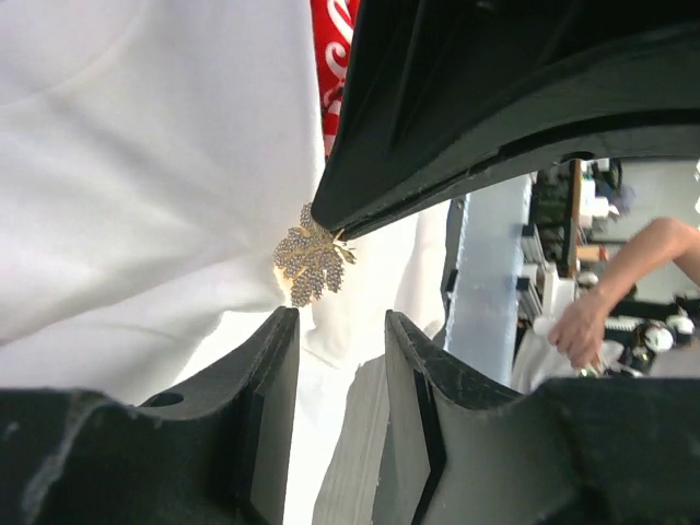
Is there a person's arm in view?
Yes, on the right side.
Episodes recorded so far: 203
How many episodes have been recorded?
203 episodes.
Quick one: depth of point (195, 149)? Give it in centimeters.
Somewhere near 17 cm.
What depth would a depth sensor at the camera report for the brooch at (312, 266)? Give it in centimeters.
About 16 cm from the camera.
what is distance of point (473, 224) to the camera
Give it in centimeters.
Roughly 55 cm from the viewpoint.
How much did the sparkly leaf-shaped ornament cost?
I can't tell its price from the photo.
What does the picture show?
Black gripper fingers are around a gold, sparkly leaf-shaped ornament by white fabric, with a person's arm and a cluttered room in the background.
